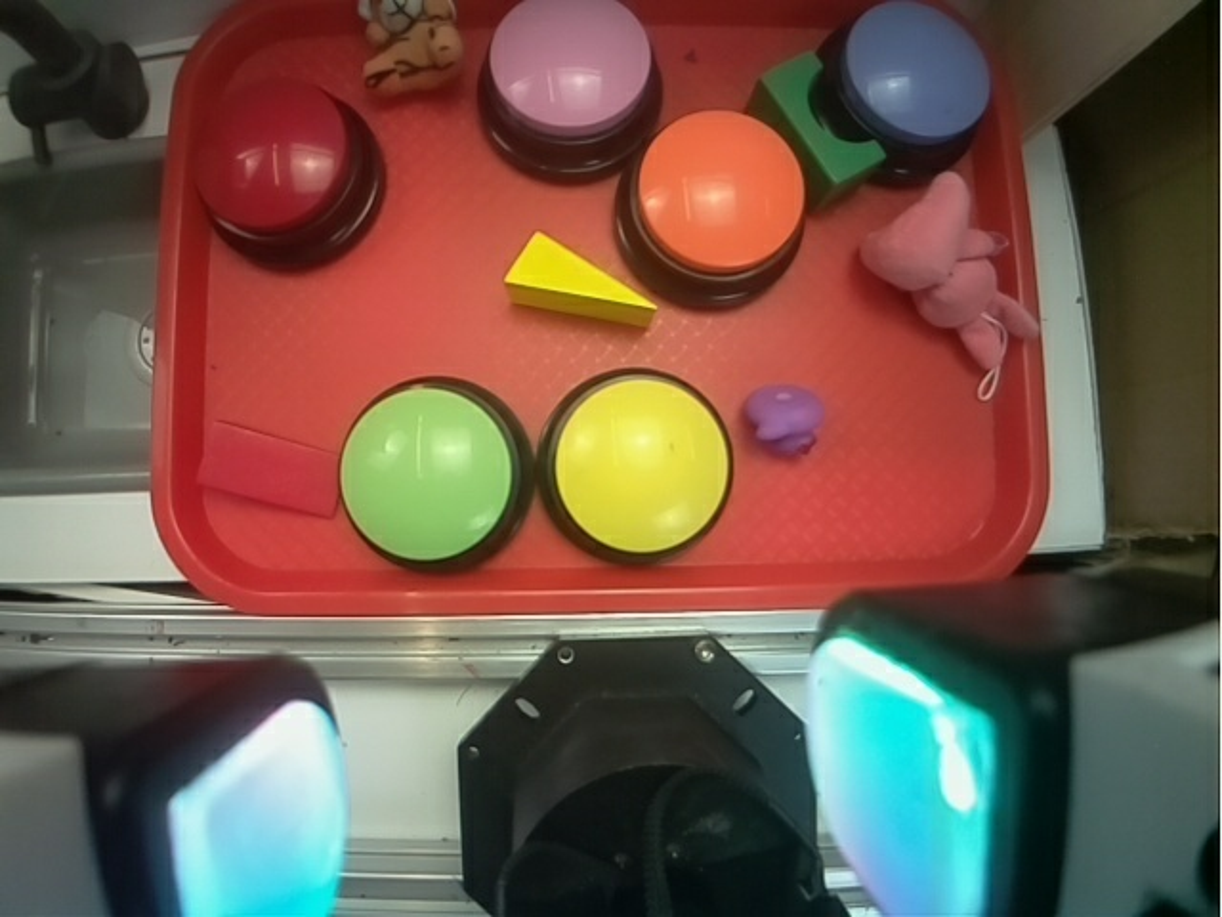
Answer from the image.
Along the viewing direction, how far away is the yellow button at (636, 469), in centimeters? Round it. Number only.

26

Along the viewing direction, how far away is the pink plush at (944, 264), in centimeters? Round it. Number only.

26

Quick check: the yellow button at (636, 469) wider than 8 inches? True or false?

False.

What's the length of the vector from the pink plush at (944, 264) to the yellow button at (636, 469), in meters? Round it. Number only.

0.16

